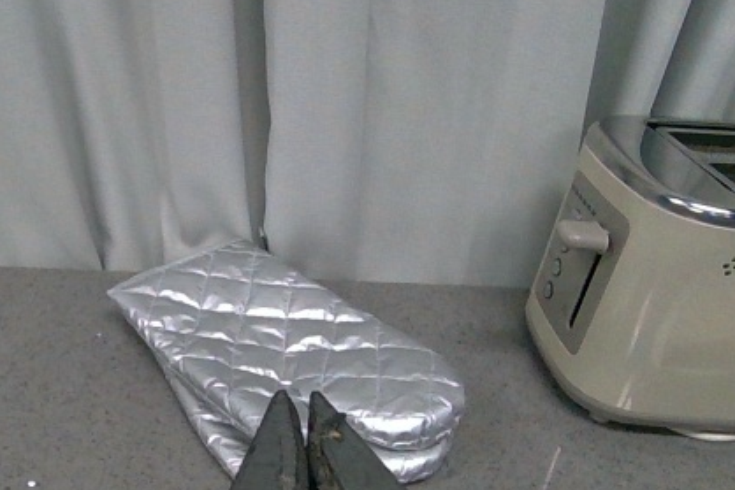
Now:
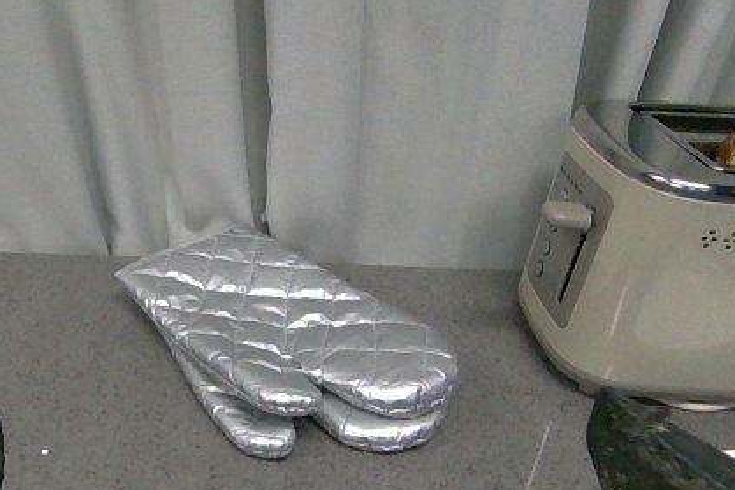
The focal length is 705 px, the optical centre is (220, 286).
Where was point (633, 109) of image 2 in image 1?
[649, 126]
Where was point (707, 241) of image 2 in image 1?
[729, 269]
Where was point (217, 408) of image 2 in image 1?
[212, 437]
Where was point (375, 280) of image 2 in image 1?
[377, 297]
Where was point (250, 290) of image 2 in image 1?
[248, 310]
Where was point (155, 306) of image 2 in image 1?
[148, 327]
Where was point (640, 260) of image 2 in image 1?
[657, 287]
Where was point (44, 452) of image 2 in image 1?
[31, 484]
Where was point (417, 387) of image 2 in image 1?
[422, 418]
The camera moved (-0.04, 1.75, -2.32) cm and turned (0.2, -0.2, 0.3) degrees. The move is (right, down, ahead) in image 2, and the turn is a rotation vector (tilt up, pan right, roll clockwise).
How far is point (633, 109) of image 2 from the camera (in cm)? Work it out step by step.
In image 1: (649, 126)
Lens distortion: small
Without the rotation = (649, 126) rotated by (-0.2, 0.2, -0.3) degrees = (651, 126)
Disparity in x = 651 - 633 = 18 px
Pixels from centre = 651 - 220 = 431 px
Depth = (focal length × move right - pixels from centre × move ahead) / disparity = (705 × (-0.04) - 431 × (-2.32)) / 18 = (-28.2 - (-999.92)) / 18 = 971.72 / 18 = 54.0 cm
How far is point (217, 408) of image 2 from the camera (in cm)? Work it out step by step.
In image 1: (212, 437)
Lens distortion: small
Without the rotation = (212, 437) rotated by (-0.2, 0.2, -0.3) degrees = (215, 440)
Disparity in y = 440 - 408 = 32 px
Pixels from centre = 440 - 286 = 154 px
Depth = (focal length × move down - pixels from centre × move ahead) / disparity = (705 × 1.75 - 154 × (-2.32)) / 32 = (1233.75 - (-357.28)) / 32 = 1591.03 / 32 = 49.7 cm
